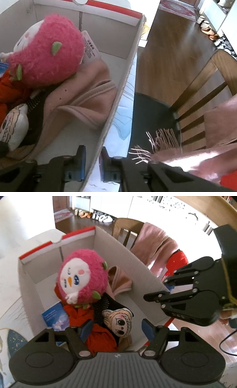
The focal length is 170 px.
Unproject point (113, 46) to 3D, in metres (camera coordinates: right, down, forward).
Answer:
(-0.007, -0.093, 0.309)

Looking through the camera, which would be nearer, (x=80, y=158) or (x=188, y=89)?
(x=80, y=158)

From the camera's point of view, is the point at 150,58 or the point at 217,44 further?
the point at 217,44

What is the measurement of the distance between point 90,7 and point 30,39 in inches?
5.69

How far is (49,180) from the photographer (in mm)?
62

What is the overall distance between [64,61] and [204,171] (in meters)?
0.44

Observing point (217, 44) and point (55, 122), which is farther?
point (217, 44)

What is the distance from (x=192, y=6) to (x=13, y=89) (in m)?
3.23

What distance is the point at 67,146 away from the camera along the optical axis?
0.21 m

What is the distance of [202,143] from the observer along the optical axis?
1.716ft

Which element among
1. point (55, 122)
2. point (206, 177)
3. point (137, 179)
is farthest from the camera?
point (206, 177)

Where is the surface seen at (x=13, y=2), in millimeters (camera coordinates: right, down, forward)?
(-317, -310, 400)

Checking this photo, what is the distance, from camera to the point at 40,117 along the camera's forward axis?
0.538 feet

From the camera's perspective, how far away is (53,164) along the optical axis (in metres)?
0.08

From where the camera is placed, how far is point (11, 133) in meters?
0.13

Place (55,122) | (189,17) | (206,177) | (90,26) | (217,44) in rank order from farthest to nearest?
(189,17)
(217,44)
(206,177)
(90,26)
(55,122)

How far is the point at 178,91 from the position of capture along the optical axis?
132.2 cm

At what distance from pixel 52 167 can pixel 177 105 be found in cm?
66.3

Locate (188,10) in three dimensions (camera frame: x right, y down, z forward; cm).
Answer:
(119.7, -142.0, 238.2)

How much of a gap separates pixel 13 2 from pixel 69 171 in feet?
1.83

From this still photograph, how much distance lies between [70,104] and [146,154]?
0.43 meters

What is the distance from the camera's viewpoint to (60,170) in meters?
0.07

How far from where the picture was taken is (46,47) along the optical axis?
0.14 meters
